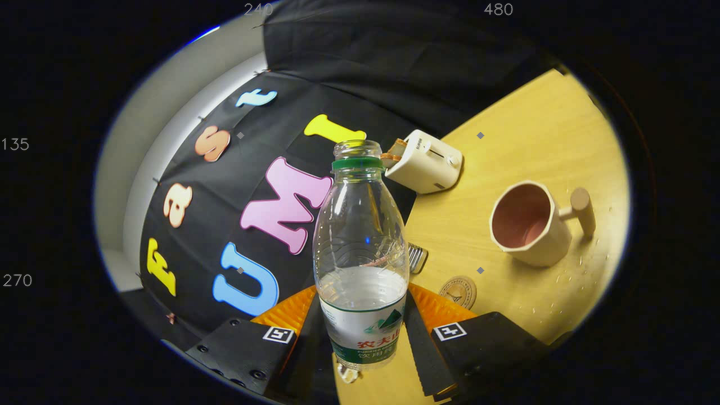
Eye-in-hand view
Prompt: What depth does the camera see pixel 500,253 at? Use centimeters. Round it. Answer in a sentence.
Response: I'd estimate 24 cm.

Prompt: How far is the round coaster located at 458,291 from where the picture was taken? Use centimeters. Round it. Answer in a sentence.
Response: The round coaster located at 458,291 sits about 27 cm away.

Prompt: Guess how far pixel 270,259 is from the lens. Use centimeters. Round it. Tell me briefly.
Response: Close to 58 cm.

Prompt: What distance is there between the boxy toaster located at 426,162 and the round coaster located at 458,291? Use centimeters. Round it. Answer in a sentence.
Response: The distance is about 34 cm.

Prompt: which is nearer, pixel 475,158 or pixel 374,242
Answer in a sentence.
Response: Pixel 374,242 is nearer the lens.

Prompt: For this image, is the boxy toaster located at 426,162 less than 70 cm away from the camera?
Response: yes

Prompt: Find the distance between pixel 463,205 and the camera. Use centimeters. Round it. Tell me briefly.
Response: 41 cm from the camera.

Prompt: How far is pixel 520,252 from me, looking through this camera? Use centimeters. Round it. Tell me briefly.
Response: Roughly 12 cm.

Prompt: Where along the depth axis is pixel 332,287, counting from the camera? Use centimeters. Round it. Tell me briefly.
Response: Somewhere near 9 cm.

